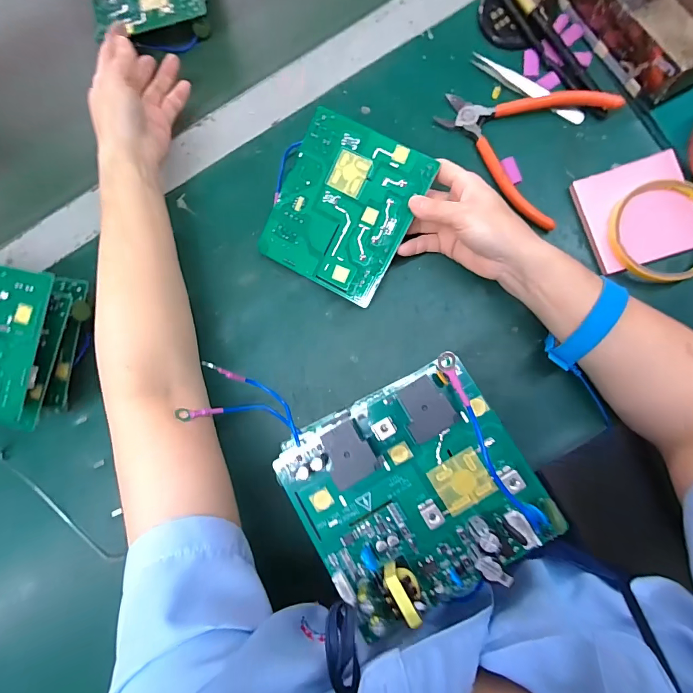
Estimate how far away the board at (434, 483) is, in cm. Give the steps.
Edges: (397, 380), (507, 585)
Real span across the view ≈ 13.1 cm
Span in pixels = √((507 − 397)² + (585 − 380)²) = 233 px
Focal length ≈ 370 px
Depth = focal length × real span ÷ span in pixels = 370 × 13.1 ÷ 233 = 20.8 cm
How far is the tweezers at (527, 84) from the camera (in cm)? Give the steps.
Edges: (472, 58), (583, 120)
Real span across the view ≈ 11.6 cm
Span in pixels = √((583 − 472)² + (120 − 58)²) = 127 px
Depth = focal length × real span ÷ span in pixels = 370 × 11.6 ÷ 127 = 33.8 cm
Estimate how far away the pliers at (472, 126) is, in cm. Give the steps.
Edges: (447, 101), (625, 101)
Real span across the view ≈ 16.0 cm
Span in pixels = 625 − 447 = 178 px
Depth = focal length × real span ÷ span in pixels = 370 × 16.0 ÷ 178 = 33.3 cm
